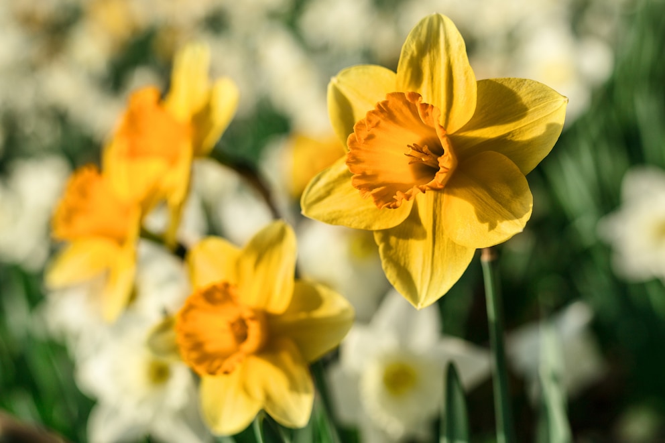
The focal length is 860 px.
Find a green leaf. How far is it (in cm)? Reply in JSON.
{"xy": [552, 391], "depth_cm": 32.6}
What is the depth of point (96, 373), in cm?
39.2
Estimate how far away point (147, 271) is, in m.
0.44
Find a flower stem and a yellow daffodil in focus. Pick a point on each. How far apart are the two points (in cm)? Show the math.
Flower stem: at (497, 347), depth: about 27.1 cm
Yellow daffodil in focus: at (434, 159), depth: about 26.0 cm
Difference in the image plane: about 6.2 cm
Depth difference = 27.1 - 26.0 = 1.1 cm
Distance = sqrt(difference in the image plane^2 + depth difference^2) = sqrt(6.2^2 + 1.1^2) = 6.3 cm
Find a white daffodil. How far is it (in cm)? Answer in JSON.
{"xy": [399, 372], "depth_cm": 36.4}
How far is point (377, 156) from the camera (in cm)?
26.2
